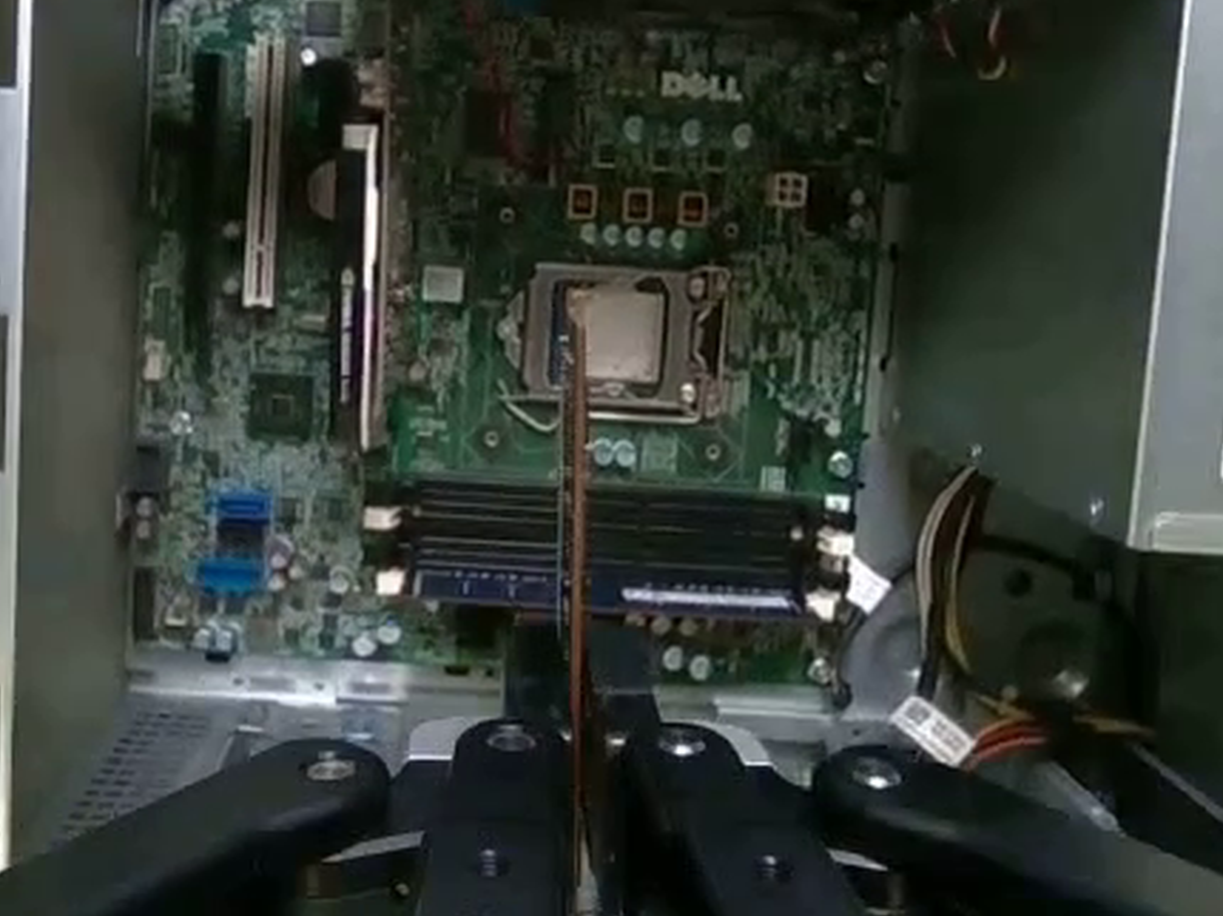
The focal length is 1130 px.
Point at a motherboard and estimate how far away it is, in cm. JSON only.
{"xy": [379, 237], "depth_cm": 30.6}
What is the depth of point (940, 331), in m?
0.35
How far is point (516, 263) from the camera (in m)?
0.38
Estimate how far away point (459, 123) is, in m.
0.37
